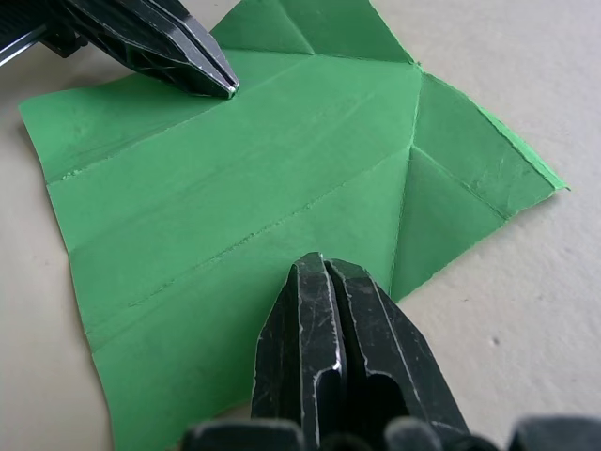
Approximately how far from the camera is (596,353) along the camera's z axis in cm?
8.7

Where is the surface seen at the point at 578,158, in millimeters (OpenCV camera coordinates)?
(88, -20, 113)

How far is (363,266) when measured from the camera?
0.104 meters

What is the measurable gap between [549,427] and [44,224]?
0.155 meters

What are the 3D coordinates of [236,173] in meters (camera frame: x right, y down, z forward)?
(-0.022, -0.017, 0.125)

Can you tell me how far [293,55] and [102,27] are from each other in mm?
72

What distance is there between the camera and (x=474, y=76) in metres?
0.135

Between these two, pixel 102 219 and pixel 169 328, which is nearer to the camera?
pixel 169 328

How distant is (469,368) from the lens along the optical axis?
3.53 inches

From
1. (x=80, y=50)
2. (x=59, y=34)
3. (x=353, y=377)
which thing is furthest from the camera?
(x=80, y=50)

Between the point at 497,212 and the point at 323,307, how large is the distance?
0.221 feet

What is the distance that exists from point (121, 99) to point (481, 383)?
0.555 ft

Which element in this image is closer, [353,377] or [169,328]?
[353,377]

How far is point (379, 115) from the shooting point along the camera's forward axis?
129 millimetres

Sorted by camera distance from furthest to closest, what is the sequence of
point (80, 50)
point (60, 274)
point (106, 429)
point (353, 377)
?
point (80, 50) > point (60, 274) > point (106, 429) > point (353, 377)

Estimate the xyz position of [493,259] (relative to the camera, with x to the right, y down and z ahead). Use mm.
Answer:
(54, 10, 101)

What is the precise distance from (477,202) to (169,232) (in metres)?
0.094

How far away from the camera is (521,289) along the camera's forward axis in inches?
3.83

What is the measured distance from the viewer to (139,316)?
0.105 meters

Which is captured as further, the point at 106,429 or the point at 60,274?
the point at 60,274

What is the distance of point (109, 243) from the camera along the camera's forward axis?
0.117 m

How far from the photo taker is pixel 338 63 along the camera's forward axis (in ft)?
0.476

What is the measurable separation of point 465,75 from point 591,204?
63 millimetres
